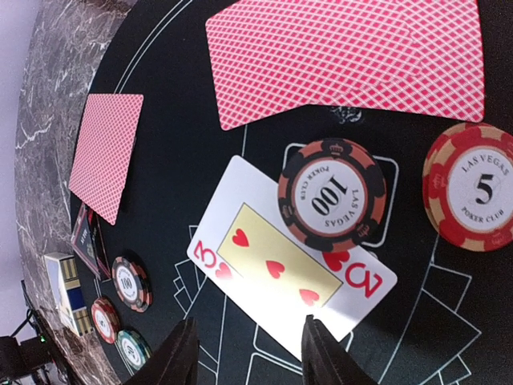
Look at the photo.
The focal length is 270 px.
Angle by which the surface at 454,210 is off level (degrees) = 1
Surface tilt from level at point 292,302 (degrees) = 1
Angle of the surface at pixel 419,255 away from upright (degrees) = 90
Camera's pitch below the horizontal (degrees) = 59
